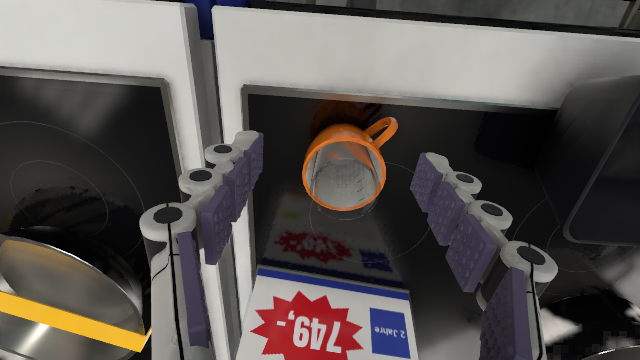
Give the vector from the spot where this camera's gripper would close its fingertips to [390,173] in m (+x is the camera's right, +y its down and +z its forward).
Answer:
(0.067, -0.004, 0.178)

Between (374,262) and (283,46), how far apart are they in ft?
0.912

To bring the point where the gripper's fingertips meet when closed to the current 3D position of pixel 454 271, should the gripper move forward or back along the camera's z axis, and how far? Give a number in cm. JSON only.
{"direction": "back", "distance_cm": 3.7}

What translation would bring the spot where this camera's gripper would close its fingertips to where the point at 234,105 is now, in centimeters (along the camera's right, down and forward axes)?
(-9.6, -7.1, 15.1)

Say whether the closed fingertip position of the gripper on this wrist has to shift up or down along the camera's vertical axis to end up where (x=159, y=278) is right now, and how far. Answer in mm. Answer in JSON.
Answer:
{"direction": "down", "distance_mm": 28}

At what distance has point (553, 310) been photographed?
15.93 inches

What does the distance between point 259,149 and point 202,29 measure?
231mm

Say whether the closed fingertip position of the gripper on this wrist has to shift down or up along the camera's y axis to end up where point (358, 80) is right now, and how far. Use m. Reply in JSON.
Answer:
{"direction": "up", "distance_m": 0.091}

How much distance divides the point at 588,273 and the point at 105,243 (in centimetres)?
62.8

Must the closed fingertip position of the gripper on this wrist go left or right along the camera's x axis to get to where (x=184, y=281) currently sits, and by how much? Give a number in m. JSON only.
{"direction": "left", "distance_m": 0.041}

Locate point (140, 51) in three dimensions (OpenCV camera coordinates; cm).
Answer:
(-16.6, -11.9, 27.8)

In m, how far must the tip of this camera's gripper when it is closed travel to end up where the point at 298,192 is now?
0.197

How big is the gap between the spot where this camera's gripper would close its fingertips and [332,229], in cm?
22.6

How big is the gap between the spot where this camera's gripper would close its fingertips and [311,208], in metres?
0.207

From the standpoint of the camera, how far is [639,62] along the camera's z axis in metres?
0.272

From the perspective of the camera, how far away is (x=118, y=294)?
0.427m

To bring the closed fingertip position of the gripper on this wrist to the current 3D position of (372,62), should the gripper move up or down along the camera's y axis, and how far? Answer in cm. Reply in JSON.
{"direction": "up", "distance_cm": 10.5}

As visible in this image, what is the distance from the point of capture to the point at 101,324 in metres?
0.382

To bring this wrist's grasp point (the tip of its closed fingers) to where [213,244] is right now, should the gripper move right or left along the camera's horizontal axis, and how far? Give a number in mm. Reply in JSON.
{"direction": "left", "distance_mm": 45}

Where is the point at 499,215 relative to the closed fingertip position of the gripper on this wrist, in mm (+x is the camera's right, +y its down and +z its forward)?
(55, 16, -40)
